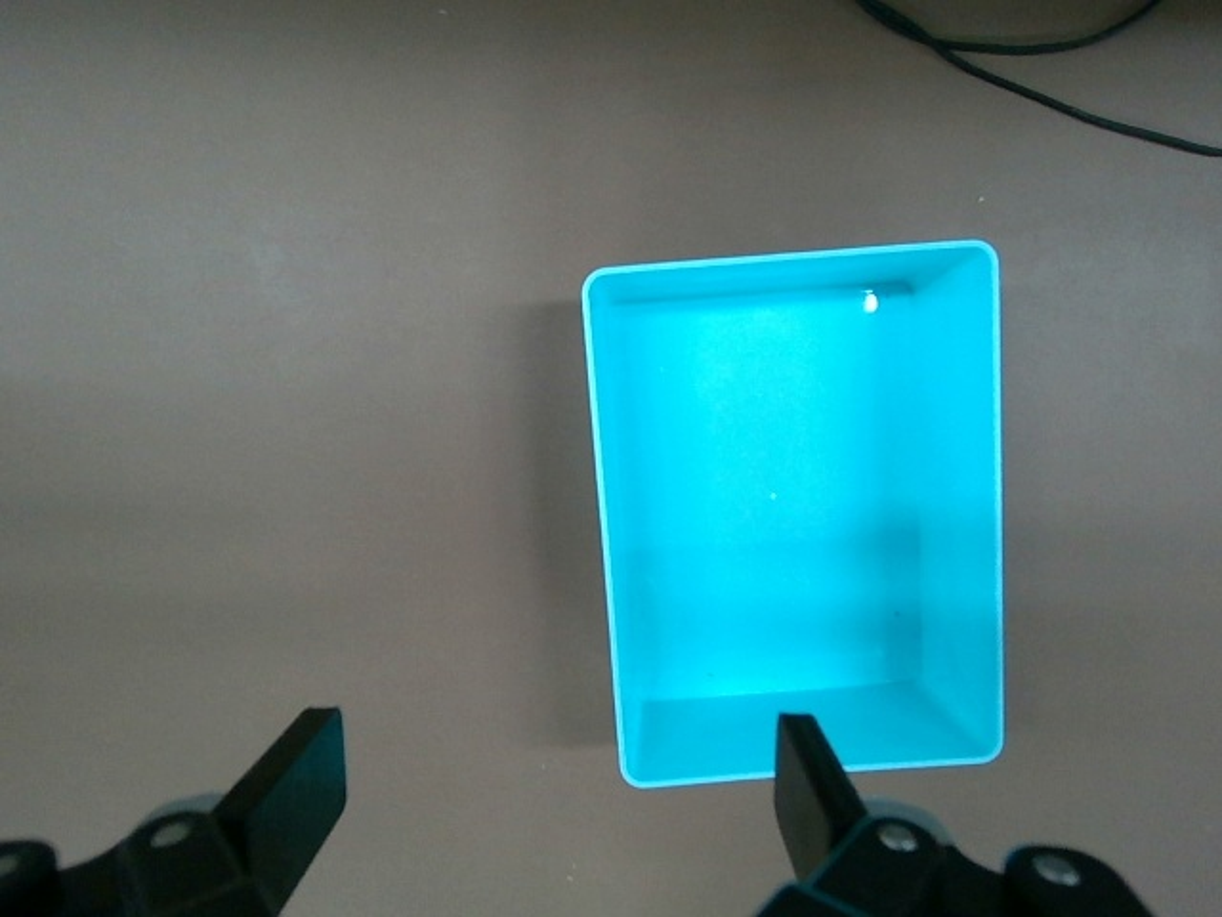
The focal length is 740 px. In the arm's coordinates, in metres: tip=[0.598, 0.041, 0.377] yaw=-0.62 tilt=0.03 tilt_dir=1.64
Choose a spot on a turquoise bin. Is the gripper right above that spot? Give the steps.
Turquoise bin: at (795, 409)
Spot straight below the gripper: (601, 522)
Offset right in the image: about 0.136 m
Offset up in the image: about 0.061 m
Image right, in the arm's axes = (cos(yaw), sin(yaw)) = (cos(-0.62), sin(-0.62)) = (0.814, -0.581)
Image up, in the arm's axes = (-sin(yaw), cos(yaw)) = (0.581, 0.814)
Move = offset right * image right + offset up * image up = 0.136 * (0.814, -0.581) + 0.061 * (0.581, 0.814) = (0.146, -0.029) m
Goal = tip + move = (0.598, 0.041) + (0.146, -0.029) = (0.744, 0.012) m
Distance to move = sqrt(0.146^2 + (-0.029)^2) = 0.149 m
Lined up (within 0.02 m)? 0.149 >= 0.02, so no
